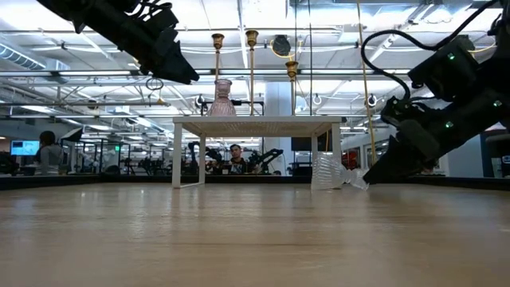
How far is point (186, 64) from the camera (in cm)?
48.6
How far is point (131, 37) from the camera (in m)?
0.451
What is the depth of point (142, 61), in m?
0.482
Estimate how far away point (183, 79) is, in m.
0.551
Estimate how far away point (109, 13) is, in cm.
43.2
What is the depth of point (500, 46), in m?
0.390
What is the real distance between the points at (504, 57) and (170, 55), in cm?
50.9
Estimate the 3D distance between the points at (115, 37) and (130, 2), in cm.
7.2
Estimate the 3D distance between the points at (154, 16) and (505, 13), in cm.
56.8
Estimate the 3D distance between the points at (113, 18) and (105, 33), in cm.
3.0
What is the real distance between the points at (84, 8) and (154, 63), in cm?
13.7
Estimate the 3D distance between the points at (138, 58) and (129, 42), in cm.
3.2
